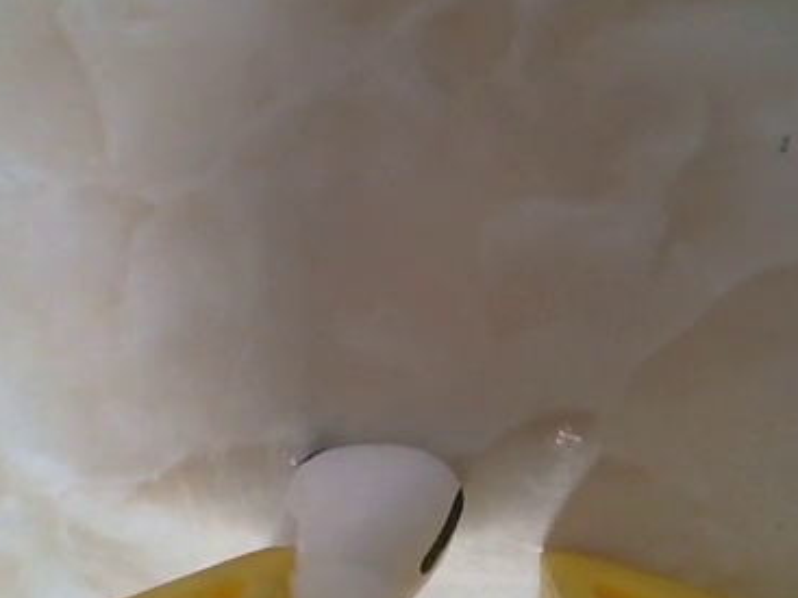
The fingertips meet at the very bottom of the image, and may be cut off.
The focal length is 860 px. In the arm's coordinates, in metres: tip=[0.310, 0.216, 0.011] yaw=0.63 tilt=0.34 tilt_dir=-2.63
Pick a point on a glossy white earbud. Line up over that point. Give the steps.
Glossy white earbud: pixel (375, 512)
Spot straight below the gripper: (421, 588)
Offset right in the picture ≈ -0.003 m
Offset up in the picture ≈ 0.013 m
Picture right, in the arm's axes = (cos(yaw), sin(yaw)) = (cos(0.63), sin(0.63)) = (0.808, 0.589)
Picture up, in the arm's axes = (-sin(yaw), cos(yaw)) = (-0.589, 0.808)
Move = offset right × picture right + offset up × picture up = -0.003 × (0.808, 0.589) + 0.013 × (-0.589, 0.808) = (-0.010, 0.009) m
New position = tip + move = (0.310, 0.216) + (-0.010, 0.009) = (0.300, 0.225) m
Length of the move = √((-0.010)² + 0.009²) = 0.013 m
Already lined up (within 0.02 m)? 0.013 < 0.02, so yes
